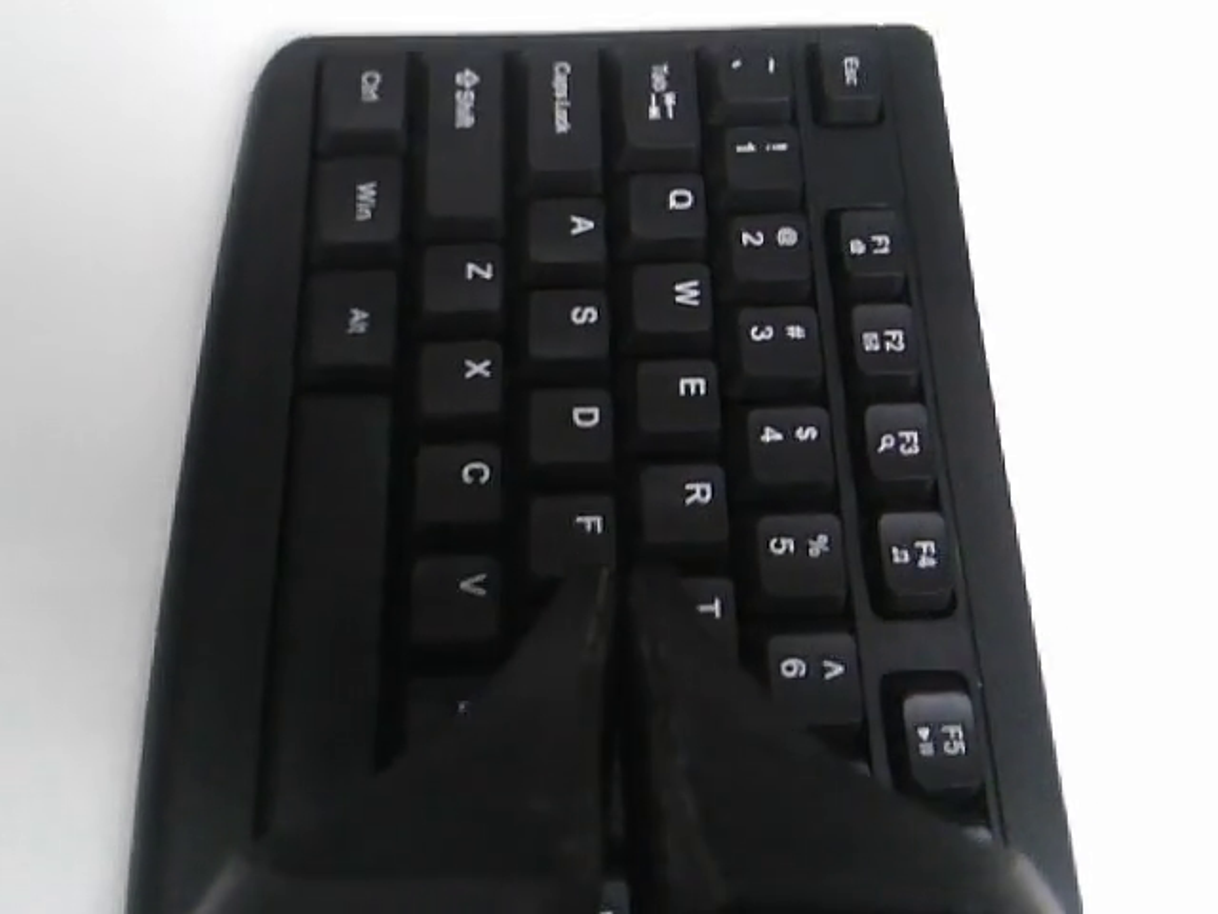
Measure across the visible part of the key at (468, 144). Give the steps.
Physical span ≈ 1.5 cm
Edge pixels: (425, 144), (503, 144)
Span in the image = 503 - 425 = 78 px
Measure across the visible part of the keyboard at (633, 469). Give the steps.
Physical span ≈ 14.4 cm
Edge pixels: (183, 471), (1002, 468)
Span in the image = sqrt((1002 - 183)^2 + (471 - 468)^2) = 819 px
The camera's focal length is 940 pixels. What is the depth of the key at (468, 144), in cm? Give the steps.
Depth = focal length * physical span / span in the image = 940 * 1.5 / 78 = 18.1 cm
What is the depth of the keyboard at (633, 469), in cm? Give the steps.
Depth = focal length * physical span / span in the image = 940 * 14.4 / 819 = 16.5 cm
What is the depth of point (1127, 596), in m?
0.182
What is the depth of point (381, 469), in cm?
16.0
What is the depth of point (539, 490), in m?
0.161
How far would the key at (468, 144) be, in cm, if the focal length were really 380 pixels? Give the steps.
Depth = focal length * physical span / span in the image = 380 * 1.5 / 78 = 7.3 cm
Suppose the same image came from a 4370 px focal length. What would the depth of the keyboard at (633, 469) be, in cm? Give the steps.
Depth = focal length * physical span / span in the image = 4370 * 14.4 / 819 = 76.8 cm
